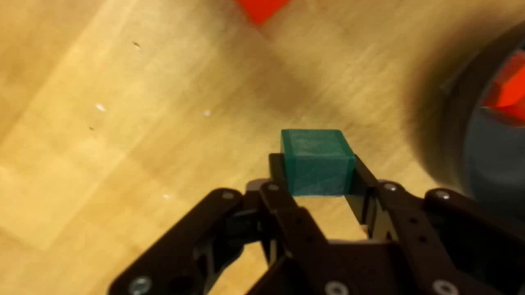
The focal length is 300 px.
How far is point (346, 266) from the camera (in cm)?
8.0
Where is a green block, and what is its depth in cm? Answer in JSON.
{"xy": [315, 143], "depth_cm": 16.1}
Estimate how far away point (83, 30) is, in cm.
21.4
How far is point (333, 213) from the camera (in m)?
0.28
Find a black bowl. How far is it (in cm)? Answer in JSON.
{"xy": [494, 155], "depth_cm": 25.9}
